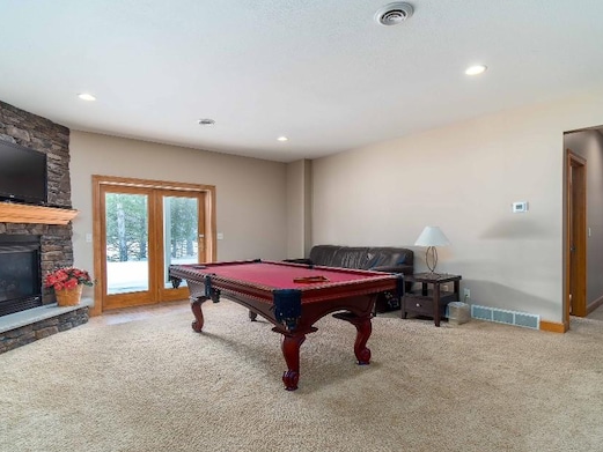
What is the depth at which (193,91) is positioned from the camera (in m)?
3.65

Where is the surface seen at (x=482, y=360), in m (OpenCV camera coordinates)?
(1.56, 1.17, 3.14)

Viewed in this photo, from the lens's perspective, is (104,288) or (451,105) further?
(104,288)

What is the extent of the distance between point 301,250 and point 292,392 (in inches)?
180

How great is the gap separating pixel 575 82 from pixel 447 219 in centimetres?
202

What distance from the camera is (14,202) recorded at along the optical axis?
12.6 feet

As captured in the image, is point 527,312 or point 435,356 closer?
point 435,356

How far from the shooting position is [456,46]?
283 cm

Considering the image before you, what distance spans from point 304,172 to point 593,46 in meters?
4.66

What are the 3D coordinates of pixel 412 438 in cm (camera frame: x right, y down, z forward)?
(61, 117, 196)

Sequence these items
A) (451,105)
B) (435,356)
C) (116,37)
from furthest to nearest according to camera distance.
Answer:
(451,105), (435,356), (116,37)

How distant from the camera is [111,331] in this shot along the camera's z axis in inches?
163

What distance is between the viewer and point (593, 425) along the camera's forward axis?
2.10 meters

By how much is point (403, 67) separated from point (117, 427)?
11.1 feet

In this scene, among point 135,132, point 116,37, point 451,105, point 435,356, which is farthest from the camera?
point 135,132

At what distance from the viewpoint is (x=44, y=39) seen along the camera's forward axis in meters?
2.65

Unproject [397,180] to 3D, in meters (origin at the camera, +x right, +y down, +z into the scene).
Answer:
(1.46, -0.68, 5.62)

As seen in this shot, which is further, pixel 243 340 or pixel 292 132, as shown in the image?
pixel 292 132

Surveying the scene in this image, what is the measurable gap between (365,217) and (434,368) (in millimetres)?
3423

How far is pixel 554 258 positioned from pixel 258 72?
3666mm

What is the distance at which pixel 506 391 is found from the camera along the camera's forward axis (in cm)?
253

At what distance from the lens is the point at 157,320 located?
459 centimetres

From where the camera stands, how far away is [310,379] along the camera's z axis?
108 inches
